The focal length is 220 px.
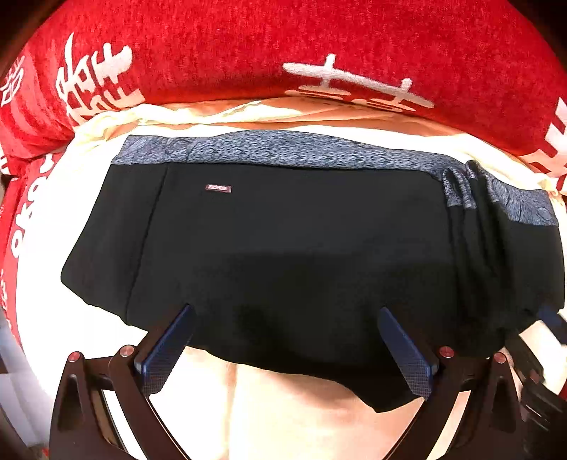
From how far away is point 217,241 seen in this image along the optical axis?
0.187 m

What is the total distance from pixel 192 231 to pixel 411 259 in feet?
0.661

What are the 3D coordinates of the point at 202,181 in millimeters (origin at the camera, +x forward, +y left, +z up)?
(206, 84, 58)

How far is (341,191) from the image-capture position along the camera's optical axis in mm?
198

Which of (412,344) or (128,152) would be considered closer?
(412,344)

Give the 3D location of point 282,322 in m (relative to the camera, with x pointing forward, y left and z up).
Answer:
(0.164, 0.002, -0.066)

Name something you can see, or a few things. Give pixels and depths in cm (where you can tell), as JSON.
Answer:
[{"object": "small label", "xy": [218, 189], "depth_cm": 20.4}, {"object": "cream sheet", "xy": [283, 417]}, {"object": "black pants", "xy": [283, 230], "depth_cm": 19.0}]

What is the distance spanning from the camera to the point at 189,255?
183 mm

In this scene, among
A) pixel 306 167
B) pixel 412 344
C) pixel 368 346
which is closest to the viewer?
pixel 412 344

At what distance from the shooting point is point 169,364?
0.082 m

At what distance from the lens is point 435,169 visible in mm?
200

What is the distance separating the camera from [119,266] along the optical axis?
17.9cm

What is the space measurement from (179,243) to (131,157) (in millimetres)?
160

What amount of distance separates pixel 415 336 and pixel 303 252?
120 mm

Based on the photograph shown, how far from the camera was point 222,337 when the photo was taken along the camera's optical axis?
0.161 meters

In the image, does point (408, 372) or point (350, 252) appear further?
point (350, 252)

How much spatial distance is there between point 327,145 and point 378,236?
11.1cm

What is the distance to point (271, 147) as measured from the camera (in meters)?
0.217
